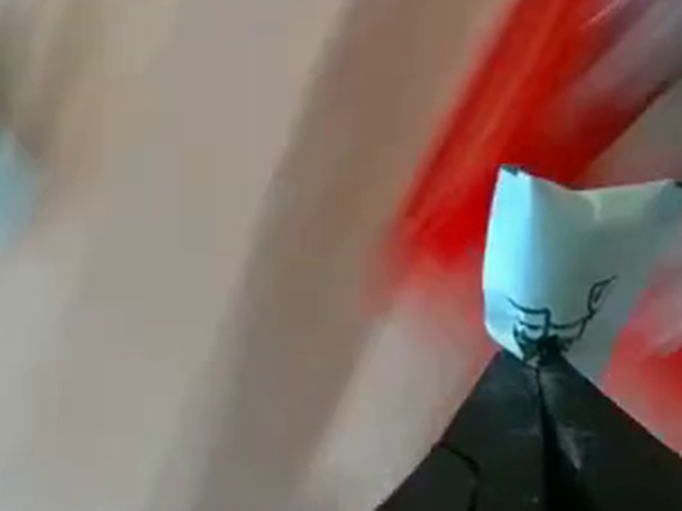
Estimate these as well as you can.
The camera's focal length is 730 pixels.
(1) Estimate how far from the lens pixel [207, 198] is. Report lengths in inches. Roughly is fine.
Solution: approx. 9in
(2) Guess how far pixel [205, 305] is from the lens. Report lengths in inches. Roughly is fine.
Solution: approx. 9in
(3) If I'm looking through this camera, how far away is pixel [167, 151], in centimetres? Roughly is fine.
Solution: approx. 22cm
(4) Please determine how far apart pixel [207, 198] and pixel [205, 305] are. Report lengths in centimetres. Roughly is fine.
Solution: approx. 3cm
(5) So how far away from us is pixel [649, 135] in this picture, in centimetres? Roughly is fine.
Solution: approx. 19cm
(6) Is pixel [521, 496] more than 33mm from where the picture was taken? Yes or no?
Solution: yes
